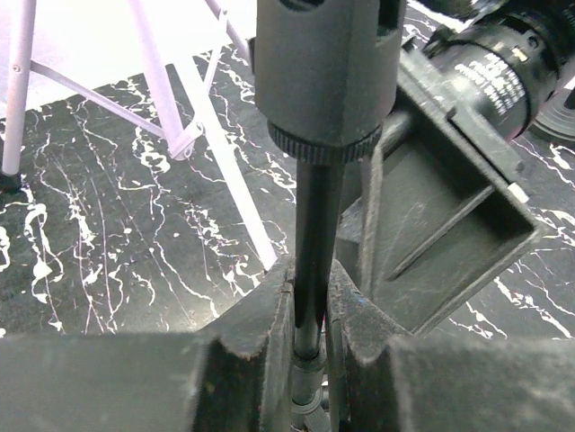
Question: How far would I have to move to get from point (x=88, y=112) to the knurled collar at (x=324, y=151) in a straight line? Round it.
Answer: Roughly 0.52m.

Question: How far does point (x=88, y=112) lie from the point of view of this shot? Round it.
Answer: About 0.51m from the camera.

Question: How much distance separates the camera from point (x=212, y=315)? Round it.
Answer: Approximately 0.34m.

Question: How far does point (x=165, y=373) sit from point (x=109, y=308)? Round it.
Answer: Around 0.35m, point to point.

